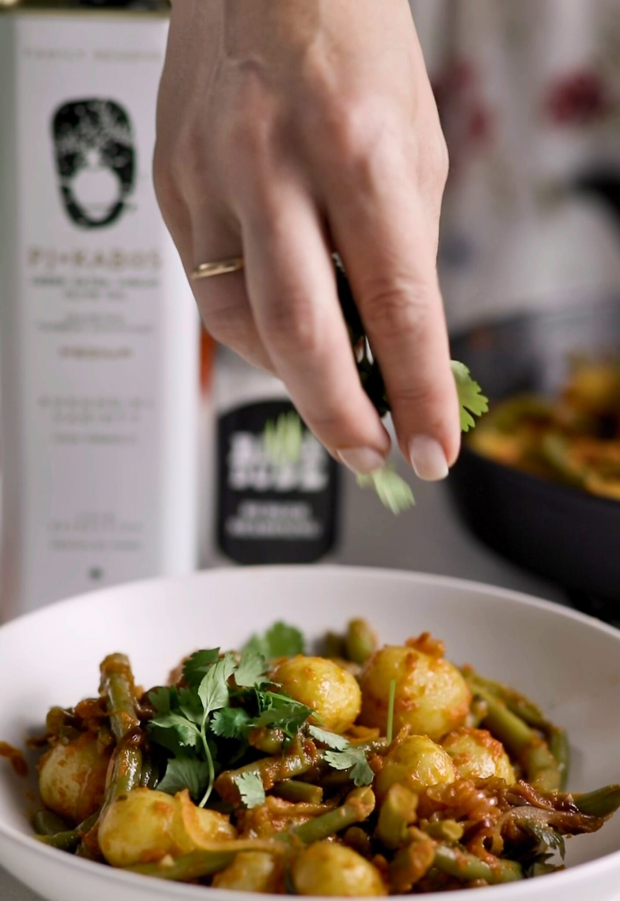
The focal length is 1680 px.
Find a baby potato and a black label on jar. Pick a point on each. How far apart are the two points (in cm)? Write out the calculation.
Baby potato: pixel (157, 828), depth ≈ 43.0 cm
Black label on jar: pixel (273, 492), depth ≈ 75.3 cm
Offset across the image ≈ 8.1 cm
Depth offset = 75.3 − 43.0 = 32.3 cm
Total distance = √(offset across the image² + depth offset²) = √(8.1² + 32.3²) = 33.3 cm
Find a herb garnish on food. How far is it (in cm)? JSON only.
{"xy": [235, 716], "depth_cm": 46.6}
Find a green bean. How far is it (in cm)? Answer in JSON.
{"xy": [294, 835], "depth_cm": 43.5}
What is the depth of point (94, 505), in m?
0.693
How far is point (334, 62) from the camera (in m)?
0.398
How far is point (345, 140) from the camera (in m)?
0.391
